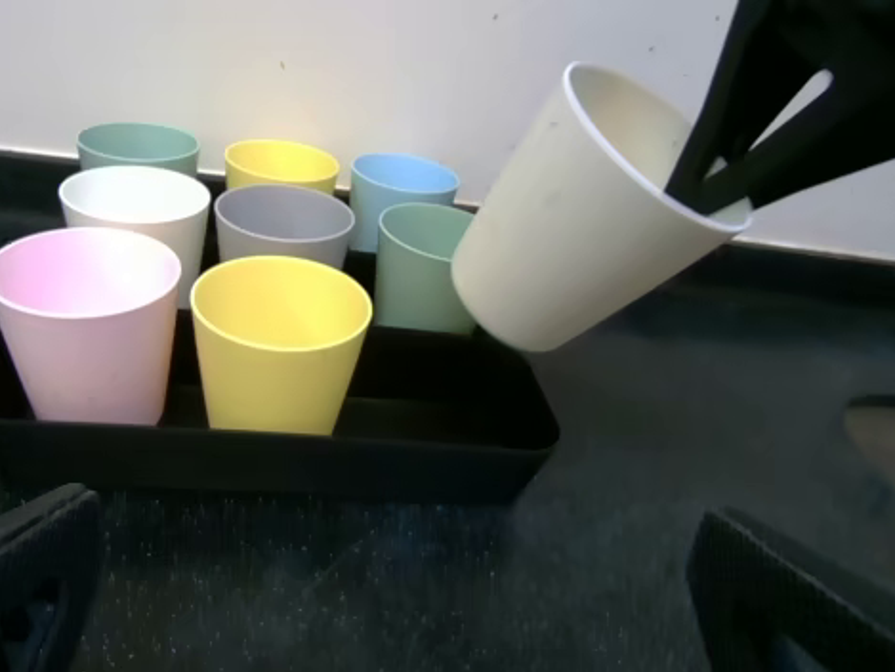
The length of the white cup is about 103 mm.
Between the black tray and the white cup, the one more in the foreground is the white cup.
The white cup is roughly 66 mm across.
